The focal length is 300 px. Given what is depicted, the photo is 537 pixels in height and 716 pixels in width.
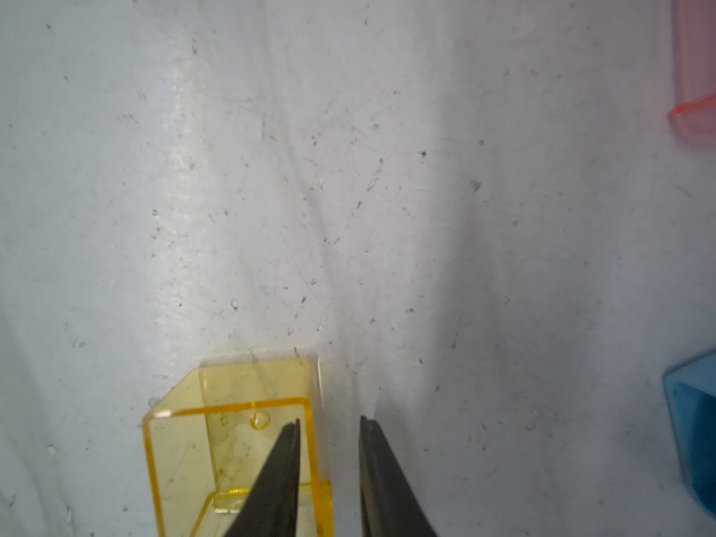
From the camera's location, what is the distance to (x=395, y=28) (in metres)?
0.094

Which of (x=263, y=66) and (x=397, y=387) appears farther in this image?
(x=397, y=387)

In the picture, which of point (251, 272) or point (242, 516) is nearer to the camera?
point (242, 516)

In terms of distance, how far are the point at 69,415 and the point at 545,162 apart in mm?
184

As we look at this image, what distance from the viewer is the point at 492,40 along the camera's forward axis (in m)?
0.098

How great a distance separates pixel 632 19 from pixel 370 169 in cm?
9.2

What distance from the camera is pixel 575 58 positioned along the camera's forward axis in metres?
0.103

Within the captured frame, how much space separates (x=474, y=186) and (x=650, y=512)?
0.142 metres

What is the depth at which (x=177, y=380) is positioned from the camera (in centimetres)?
10.0

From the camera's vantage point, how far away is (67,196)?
87mm

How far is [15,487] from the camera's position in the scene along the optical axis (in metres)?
0.098

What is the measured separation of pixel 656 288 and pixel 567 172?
0.052 m

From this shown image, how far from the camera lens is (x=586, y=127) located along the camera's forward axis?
0.106 meters

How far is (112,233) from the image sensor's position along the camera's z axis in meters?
0.091

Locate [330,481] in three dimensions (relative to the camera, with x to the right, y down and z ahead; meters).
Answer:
(-0.011, 0.075, 0.113)

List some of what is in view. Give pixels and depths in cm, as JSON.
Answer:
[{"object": "yellow tray", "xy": [231, 441], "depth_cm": 10.1}]

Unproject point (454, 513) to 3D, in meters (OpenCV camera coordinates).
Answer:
(0.037, 0.089, 0.122)
